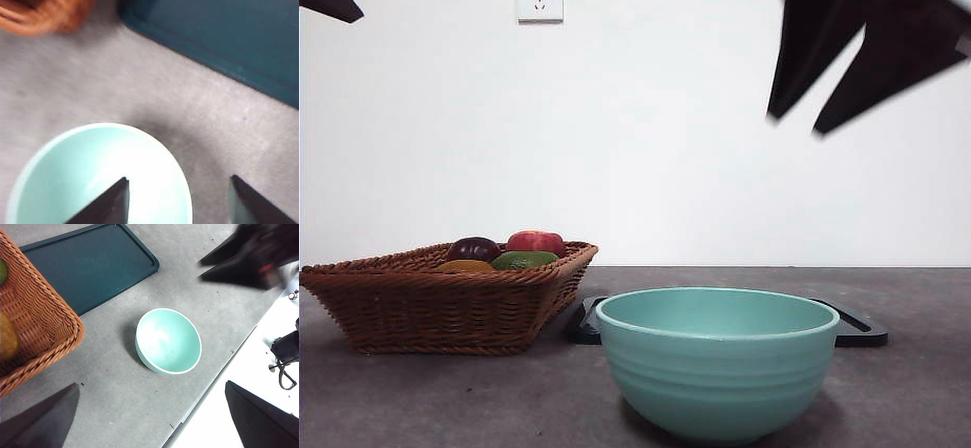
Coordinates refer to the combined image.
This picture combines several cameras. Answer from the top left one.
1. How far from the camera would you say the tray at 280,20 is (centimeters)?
28.2 cm
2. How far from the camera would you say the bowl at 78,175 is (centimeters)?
27.1 cm
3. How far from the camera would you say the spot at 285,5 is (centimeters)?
28.4 cm
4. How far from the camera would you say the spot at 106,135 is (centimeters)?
24.7 cm
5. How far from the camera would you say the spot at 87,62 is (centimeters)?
31.7 cm
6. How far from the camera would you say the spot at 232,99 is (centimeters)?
27.8 cm
